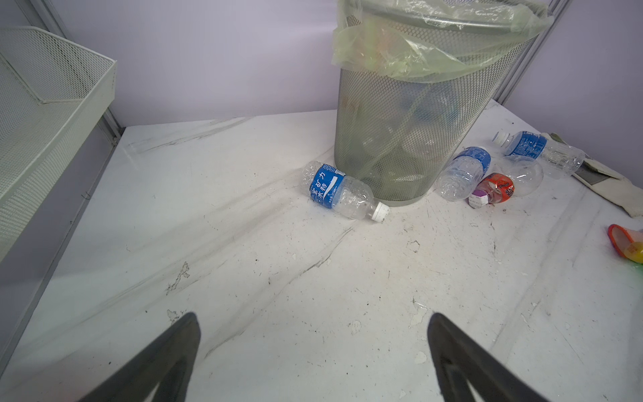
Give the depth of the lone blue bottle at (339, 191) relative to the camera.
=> 38.7 cm.
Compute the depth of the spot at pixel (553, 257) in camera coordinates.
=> 38.7 cm.
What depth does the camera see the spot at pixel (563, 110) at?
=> 65.3 cm.
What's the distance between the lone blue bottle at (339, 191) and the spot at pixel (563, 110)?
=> 76.2 cm.
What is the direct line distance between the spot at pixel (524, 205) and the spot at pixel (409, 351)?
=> 39.3 cm.
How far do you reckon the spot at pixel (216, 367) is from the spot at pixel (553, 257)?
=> 54.8 cm.
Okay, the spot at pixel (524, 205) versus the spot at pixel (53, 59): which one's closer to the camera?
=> The spot at pixel (53, 59).
